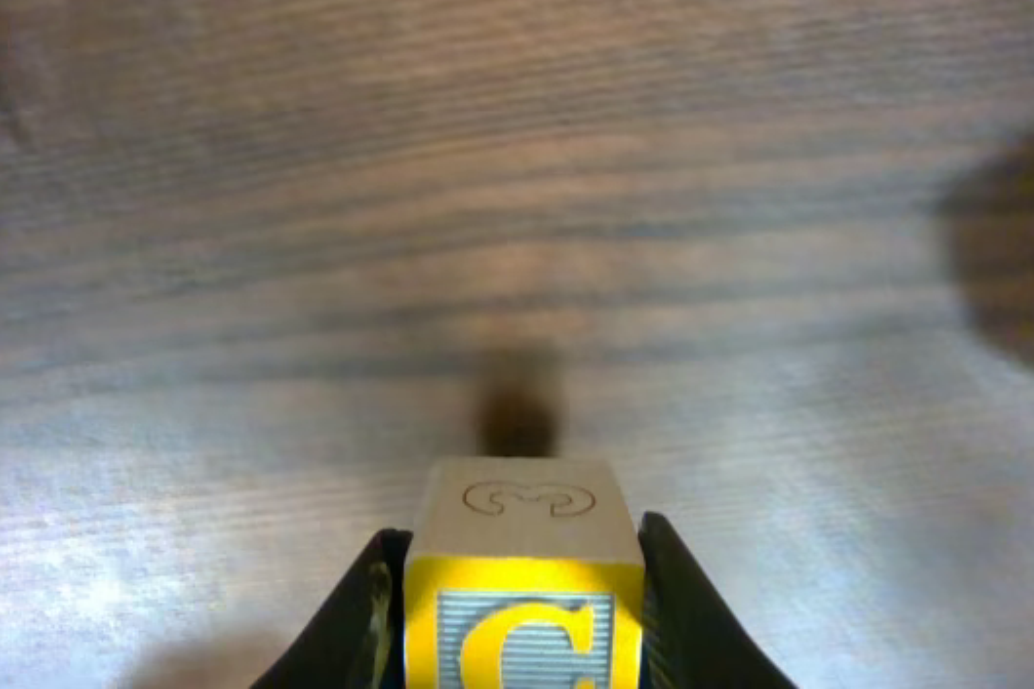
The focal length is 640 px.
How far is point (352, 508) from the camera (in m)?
0.12
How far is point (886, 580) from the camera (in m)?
0.12
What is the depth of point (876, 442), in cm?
11.5
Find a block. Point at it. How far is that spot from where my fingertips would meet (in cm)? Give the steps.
Where the fingertips would meet: pixel (501, 563), depth ≈ 9.5 cm
Block: pixel (527, 568), depth ≈ 7.7 cm
Ahead = object depth - fingertip depth = 7.7 - 9.5 = -1.8 cm
Right of the fingertips ≈ 0.3 cm
Down from the fingertips ≈ -0.6 cm
Straight-line distance = √(ahead² + right² + down²) = √((-1.8)² + 0.3² + (-0.6)²) = 1.9 cm
